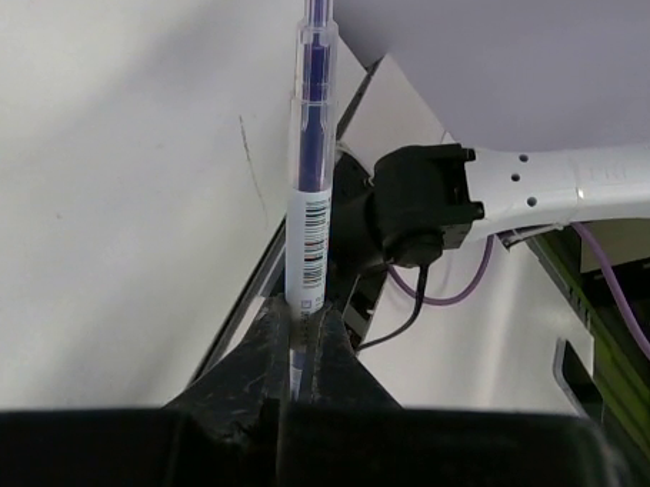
- Is pixel column 320, row 16 further back in the scene than pixel column 263, row 272? Reply YES or NO.
- NO.
- For pixel column 402, row 34 and pixel column 340, row 353, which is farther from the camera? Answer in a sentence.
- Looking at pixel column 402, row 34 and pixel column 340, row 353, the one further back is pixel column 402, row 34.
- checking depth order, pixel column 320, row 212 or pixel column 499, row 313 nearer the camera? Answer in a sentence.
- Of pixel column 320, row 212 and pixel column 499, row 313, the camera is closer to pixel column 320, row 212.
- Give me the depth of pixel column 145, row 199. [centimeters] Answer in a sentence.
- In this image, the depth of pixel column 145, row 199 is roughly 40.4 cm.
